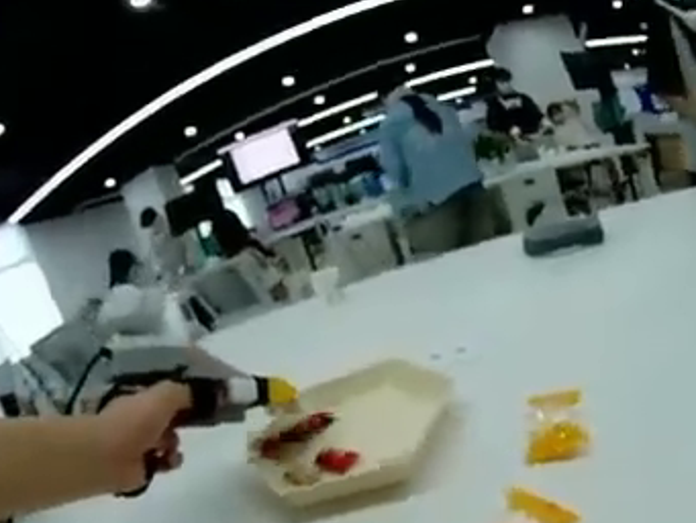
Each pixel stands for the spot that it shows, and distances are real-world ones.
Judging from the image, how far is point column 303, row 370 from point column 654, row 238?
It's about 67.1 cm.

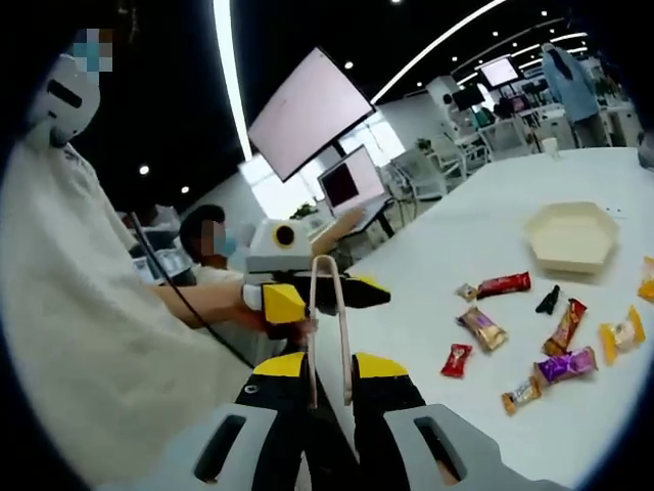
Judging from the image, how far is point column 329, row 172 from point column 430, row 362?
It's about 92.9 cm.

